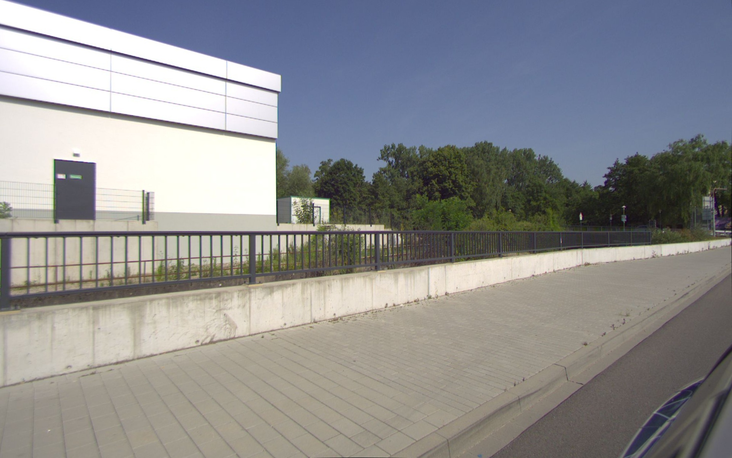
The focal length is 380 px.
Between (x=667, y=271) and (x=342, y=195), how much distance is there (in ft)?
179

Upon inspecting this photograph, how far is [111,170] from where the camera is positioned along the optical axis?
14.2 meters

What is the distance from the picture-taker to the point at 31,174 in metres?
12.8

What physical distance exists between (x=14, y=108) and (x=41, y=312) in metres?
7.71

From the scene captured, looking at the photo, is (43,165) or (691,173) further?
(691,173)

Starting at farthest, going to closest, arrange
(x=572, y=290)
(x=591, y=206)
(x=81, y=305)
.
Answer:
(x=591, y=206)
(x=81, y=305)
(x=572, y=290)

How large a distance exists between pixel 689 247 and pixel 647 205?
55.1 meters

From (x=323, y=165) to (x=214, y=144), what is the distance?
5393cm

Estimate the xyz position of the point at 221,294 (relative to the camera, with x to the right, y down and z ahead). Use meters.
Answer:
(-4.57, 2.20, 12.40)

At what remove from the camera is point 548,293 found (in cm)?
808

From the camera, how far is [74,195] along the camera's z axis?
13446 mm

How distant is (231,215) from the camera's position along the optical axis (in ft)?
55.1

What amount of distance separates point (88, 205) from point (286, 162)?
50125mm

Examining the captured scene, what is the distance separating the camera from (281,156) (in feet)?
198

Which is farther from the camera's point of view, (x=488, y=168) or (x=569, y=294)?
(x=488, y=168)

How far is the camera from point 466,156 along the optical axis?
7869 cm

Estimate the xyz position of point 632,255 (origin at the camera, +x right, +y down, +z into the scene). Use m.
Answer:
(12.63, 1.37, 17.62)

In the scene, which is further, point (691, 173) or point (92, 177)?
point (691, 173)

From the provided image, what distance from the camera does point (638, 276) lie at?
10655 mm

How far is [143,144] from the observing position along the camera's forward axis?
48.6 ft

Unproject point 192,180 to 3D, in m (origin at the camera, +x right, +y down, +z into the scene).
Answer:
(-7.06, -1.79, 15.87)

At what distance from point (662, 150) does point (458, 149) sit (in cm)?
3373

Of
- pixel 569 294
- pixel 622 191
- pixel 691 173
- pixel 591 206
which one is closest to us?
pixel 569 294
